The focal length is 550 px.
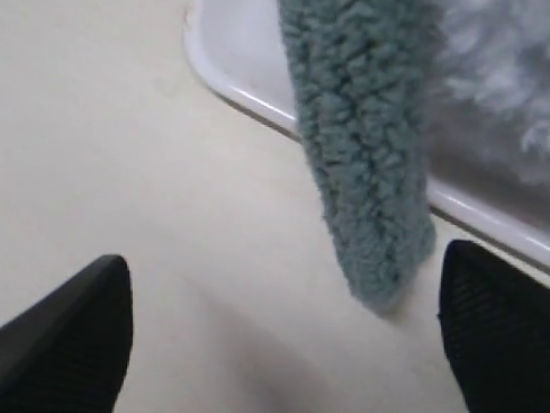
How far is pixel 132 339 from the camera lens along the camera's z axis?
0.403 feet

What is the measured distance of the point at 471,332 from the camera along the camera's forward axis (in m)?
0.107

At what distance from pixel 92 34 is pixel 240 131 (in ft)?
0.273

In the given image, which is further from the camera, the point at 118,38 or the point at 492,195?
the point at 118,38

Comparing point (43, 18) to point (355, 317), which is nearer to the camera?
point (355, 317)

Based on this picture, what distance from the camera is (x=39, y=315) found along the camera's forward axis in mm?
90

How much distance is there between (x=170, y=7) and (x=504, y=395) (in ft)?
0.617

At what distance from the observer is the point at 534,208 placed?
169 mm

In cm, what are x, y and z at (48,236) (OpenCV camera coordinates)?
(-8.9, 1.2, 21.9)

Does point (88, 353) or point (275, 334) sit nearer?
point (88, 353)

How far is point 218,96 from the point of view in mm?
209

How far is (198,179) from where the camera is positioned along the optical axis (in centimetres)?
20.6

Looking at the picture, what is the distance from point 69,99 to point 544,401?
0.673 feet

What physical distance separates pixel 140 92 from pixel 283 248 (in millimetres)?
88

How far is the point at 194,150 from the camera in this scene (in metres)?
0.208

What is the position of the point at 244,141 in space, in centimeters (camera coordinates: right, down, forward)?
(-1.1, -2.4, 20.3)

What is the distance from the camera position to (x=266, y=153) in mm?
200
